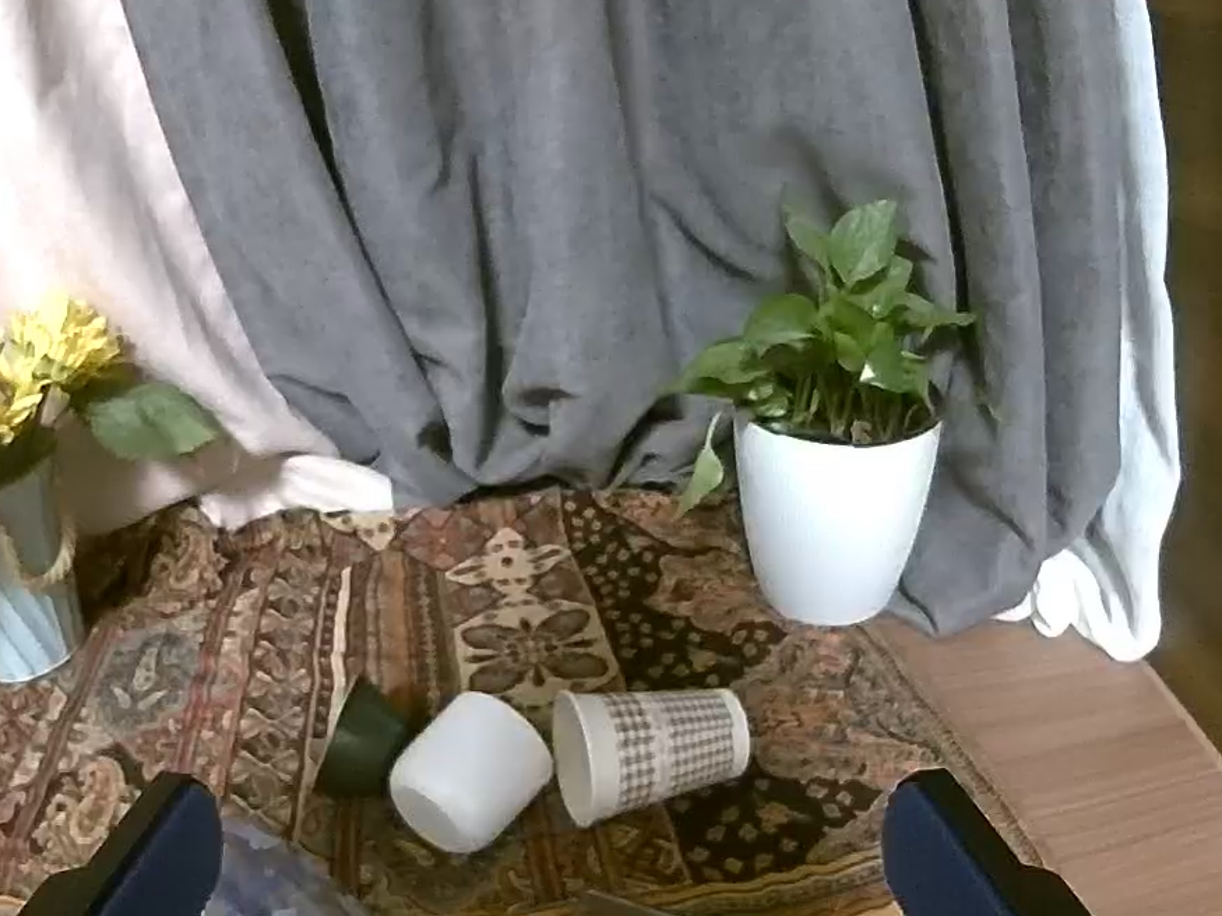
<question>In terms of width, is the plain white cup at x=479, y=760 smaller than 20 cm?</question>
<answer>Yes.</answer>
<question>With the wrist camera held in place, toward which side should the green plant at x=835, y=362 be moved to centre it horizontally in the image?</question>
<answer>left</answer>
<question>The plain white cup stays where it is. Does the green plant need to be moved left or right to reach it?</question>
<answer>left</answer>
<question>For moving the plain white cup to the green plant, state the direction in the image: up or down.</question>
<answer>up</answer>
